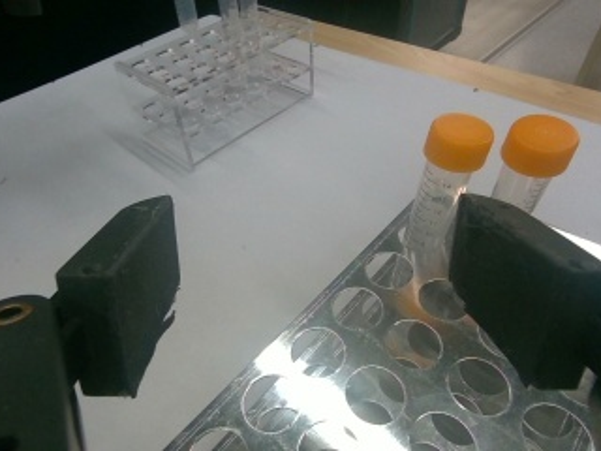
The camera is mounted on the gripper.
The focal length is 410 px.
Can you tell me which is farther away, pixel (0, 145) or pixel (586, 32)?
pixel (586, 32)

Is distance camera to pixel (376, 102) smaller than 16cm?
No.

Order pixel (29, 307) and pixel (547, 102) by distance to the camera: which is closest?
pixel (29, 307)

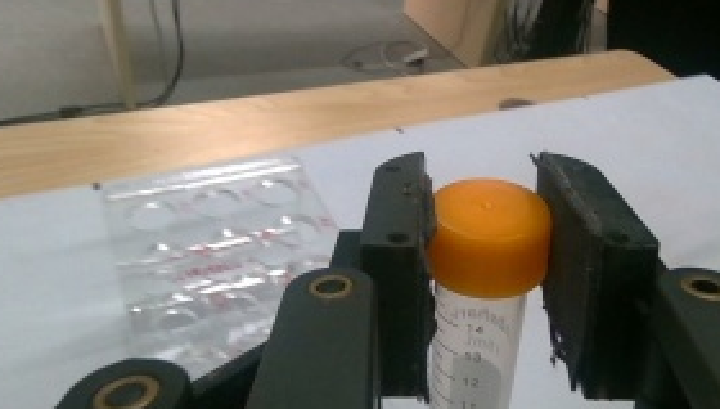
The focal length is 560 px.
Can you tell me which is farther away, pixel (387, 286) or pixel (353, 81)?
pixel (353, 81)

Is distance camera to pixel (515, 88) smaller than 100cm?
Yes.

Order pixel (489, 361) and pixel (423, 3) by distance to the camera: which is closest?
pixel (489, 361)

